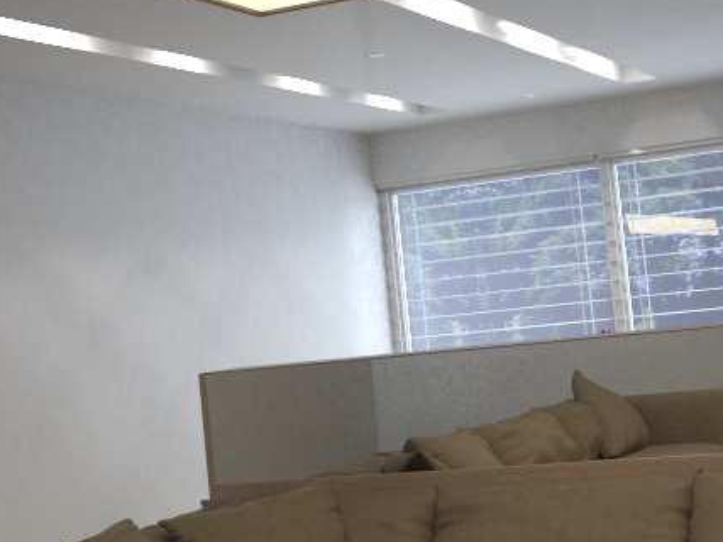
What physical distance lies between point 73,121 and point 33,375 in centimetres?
142

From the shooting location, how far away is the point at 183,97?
8797 millimetres

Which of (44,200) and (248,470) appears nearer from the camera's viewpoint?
(248,470)

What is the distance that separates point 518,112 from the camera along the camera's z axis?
1082 centimetres

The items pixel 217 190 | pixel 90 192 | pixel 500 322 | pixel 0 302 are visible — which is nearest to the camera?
pixel 0 302

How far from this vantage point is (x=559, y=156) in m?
10.7

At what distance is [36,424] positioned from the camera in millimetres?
7706

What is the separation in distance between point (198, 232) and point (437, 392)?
5273mm

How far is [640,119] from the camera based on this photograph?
1041 cm

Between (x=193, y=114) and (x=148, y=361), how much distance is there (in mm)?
1618

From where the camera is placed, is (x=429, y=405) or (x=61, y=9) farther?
(x=61, y=9)

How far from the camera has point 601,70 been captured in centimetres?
942

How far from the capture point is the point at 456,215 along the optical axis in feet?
36.9

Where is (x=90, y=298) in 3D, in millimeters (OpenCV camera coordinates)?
(-1437, 145, 8194)

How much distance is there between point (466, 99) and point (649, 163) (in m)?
1.55

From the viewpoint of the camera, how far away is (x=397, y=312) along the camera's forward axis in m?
11.4

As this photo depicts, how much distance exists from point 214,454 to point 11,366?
3431 millimetres

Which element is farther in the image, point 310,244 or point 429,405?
point 310,244

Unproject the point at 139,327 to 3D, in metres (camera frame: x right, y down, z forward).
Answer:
(-1.23, 0.31, 8.55)

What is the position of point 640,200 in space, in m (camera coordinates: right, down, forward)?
(2.00, -0.50, 10.59)

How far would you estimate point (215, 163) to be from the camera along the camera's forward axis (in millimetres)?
9434

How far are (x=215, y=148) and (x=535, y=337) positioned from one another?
294 cm

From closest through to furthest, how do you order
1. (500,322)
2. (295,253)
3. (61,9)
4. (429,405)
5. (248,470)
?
(429,405) → (248,470) → (61,9) → (295,253) → (500,322)
